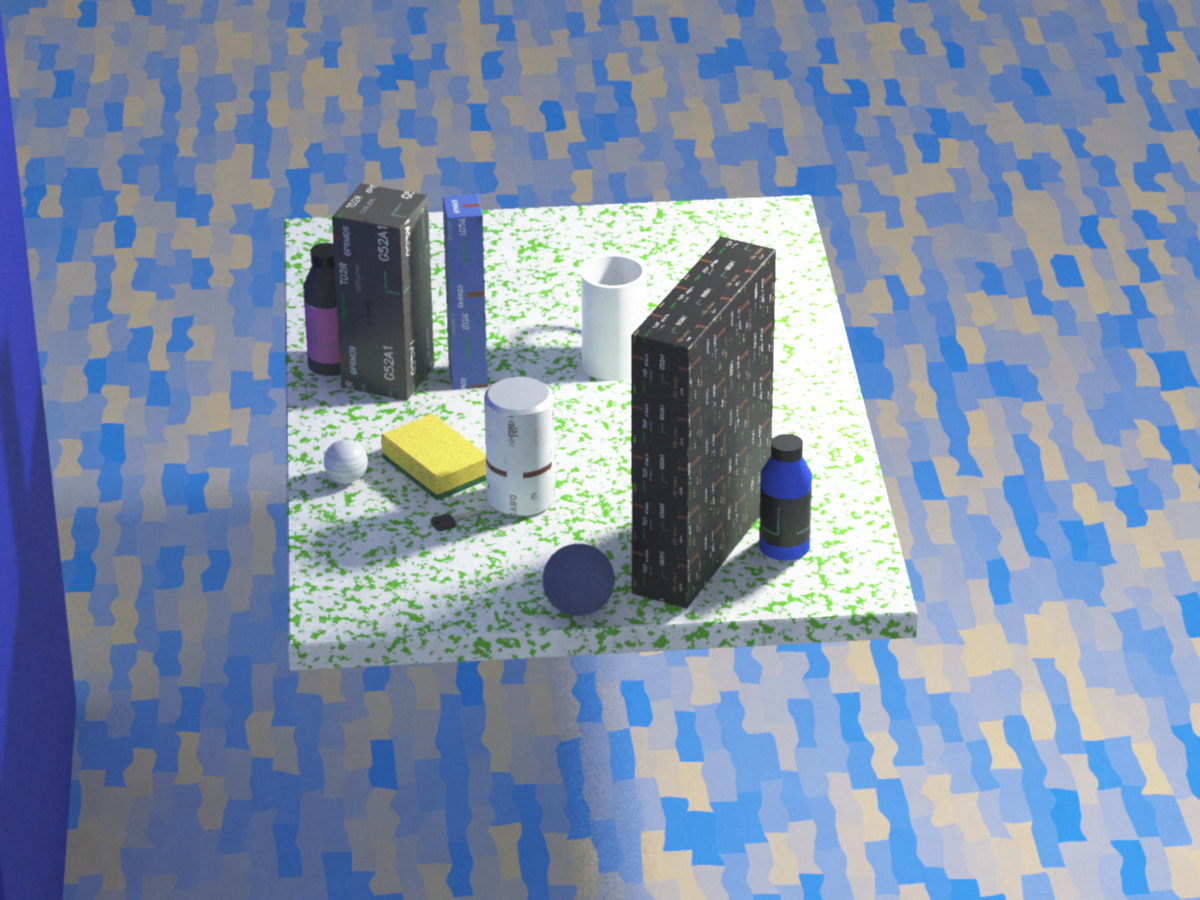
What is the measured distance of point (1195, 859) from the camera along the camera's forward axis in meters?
4.06

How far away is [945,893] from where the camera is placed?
4.01 m

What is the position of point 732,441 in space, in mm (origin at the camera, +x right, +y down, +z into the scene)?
(122, -8, 3356)

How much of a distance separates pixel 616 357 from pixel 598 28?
2187 millimetres

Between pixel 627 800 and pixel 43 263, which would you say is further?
pixel 43 263

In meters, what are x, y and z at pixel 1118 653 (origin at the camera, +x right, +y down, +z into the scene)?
(0.626, 0.246, 4.382)

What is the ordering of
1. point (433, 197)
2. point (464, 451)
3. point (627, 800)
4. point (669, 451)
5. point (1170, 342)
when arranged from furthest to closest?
point (433, 197) → point (1170, 342) → point (627, 800) → point (464, 451) → point (669, 451)

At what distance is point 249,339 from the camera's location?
196.80 inches

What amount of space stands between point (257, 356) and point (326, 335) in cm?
130.9

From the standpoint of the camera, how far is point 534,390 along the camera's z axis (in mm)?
3441

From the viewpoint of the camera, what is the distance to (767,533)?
3.41m

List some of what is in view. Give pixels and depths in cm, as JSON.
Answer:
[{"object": "ball", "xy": [578, 579], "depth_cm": 330.2}]

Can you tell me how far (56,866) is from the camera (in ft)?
13.00

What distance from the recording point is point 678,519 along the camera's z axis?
330.1cm

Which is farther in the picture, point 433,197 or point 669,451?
point 433,197

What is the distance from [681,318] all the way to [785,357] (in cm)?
49.4

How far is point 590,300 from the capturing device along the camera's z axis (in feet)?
11.95

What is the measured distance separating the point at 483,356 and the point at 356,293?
0.15 meters
